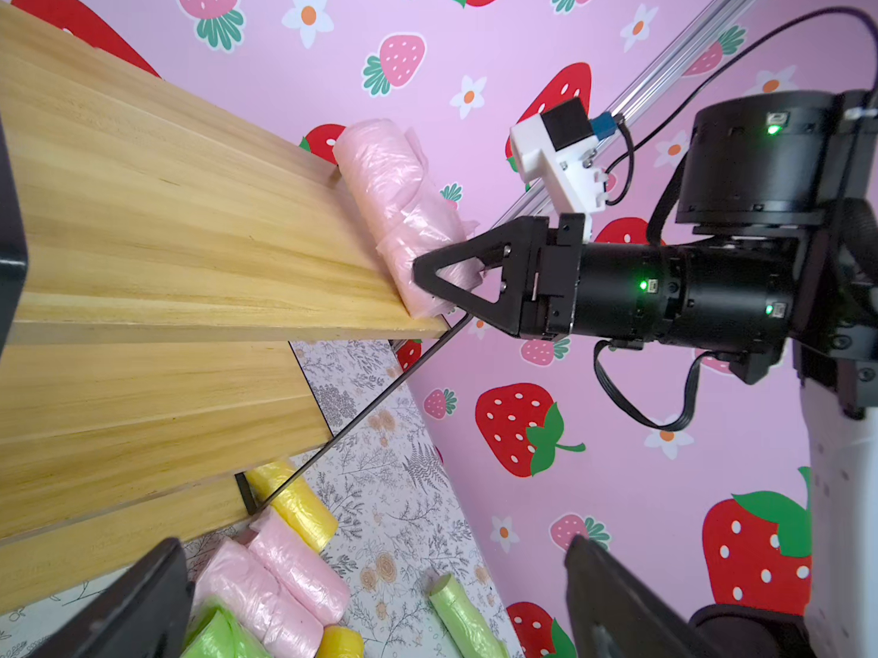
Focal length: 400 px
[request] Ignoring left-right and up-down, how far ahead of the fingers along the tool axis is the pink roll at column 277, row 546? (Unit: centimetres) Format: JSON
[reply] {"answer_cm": 23.9}
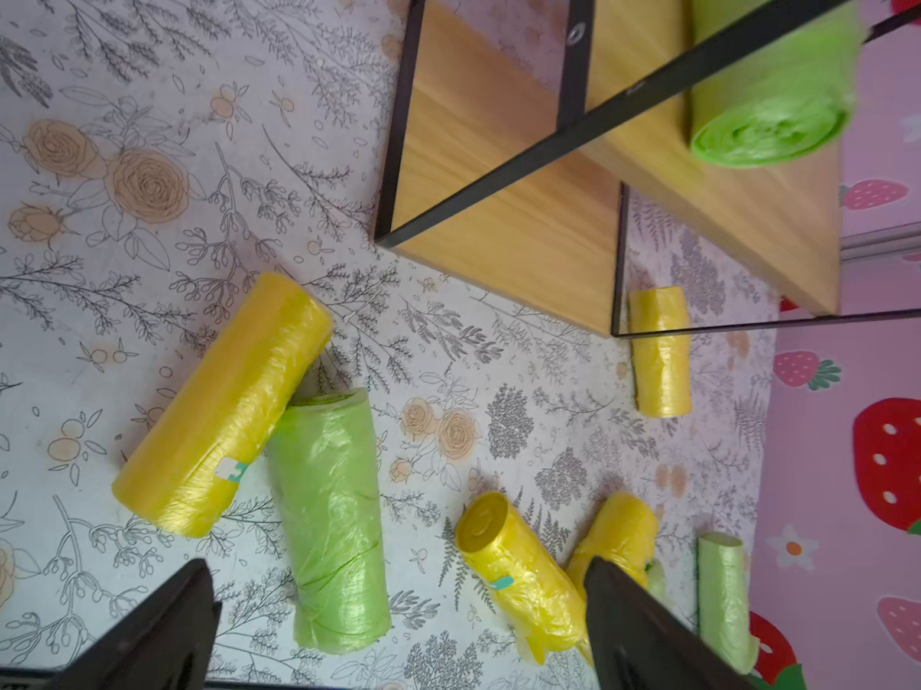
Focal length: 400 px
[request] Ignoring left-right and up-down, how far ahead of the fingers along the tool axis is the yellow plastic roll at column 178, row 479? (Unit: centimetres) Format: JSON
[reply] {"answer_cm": 8.1}
